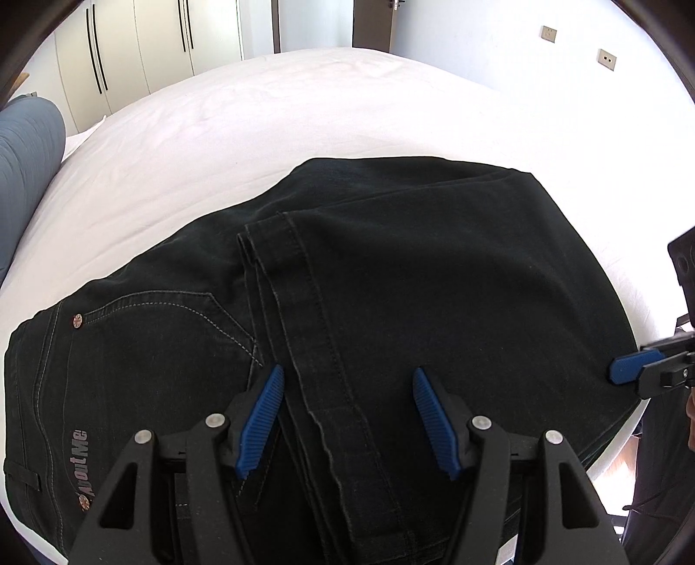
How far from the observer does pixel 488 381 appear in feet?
0.367

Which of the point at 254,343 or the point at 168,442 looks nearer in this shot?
the point at 168,442

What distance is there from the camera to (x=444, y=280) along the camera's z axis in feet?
0.433

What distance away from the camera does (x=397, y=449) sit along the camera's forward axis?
99 millimetres

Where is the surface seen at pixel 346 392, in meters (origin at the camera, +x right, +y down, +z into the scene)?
(0.001, 0.041, 0.112)

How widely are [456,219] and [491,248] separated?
28mm

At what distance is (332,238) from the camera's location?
0.451ft

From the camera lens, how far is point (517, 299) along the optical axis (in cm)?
13.0

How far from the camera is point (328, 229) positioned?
13.8 cm

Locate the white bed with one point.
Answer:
(260, 108)

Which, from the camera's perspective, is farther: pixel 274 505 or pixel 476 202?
pixel 476 202

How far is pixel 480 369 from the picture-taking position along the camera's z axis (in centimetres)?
11.5

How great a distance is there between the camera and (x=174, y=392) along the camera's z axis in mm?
115

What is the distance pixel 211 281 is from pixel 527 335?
18.1cm

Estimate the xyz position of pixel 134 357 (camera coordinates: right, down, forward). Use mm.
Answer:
(-126, 36, 121)

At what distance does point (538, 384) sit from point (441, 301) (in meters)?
0.072

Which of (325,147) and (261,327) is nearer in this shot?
(261,327)
